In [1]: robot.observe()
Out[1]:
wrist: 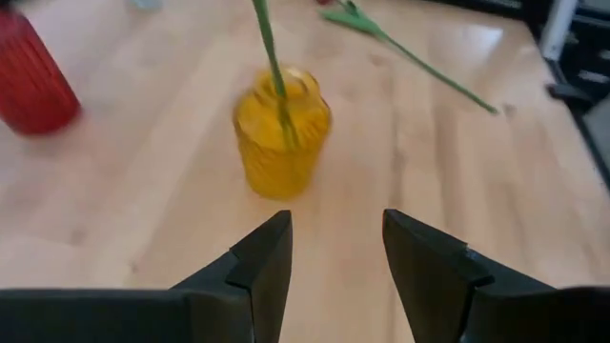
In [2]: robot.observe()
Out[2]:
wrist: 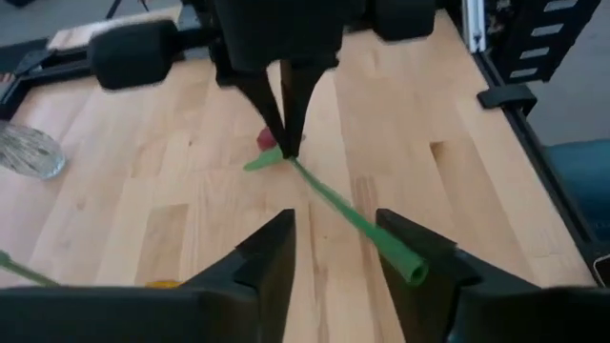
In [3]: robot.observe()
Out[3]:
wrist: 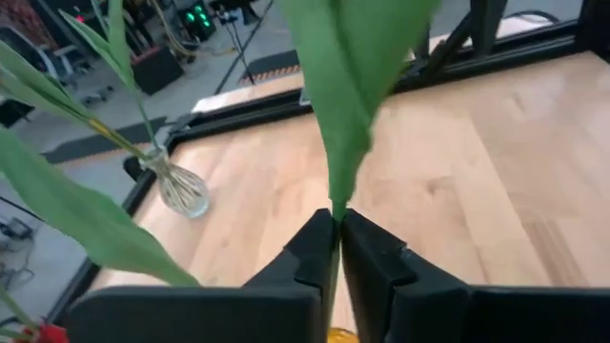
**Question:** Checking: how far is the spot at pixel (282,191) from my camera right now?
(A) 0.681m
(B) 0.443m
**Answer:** B

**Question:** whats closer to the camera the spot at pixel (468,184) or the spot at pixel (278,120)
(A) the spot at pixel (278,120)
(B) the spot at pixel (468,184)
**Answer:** B

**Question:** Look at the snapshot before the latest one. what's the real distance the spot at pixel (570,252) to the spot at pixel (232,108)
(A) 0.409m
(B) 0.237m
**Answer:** A

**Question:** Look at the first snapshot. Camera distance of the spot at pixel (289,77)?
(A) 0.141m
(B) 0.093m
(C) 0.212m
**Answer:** C

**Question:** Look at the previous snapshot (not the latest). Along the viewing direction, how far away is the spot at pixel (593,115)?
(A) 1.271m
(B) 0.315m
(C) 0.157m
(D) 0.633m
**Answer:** A

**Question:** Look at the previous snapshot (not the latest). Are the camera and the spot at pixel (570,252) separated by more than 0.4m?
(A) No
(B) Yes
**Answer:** A

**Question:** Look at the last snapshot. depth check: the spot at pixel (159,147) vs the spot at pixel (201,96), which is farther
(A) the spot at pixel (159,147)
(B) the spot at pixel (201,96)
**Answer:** B

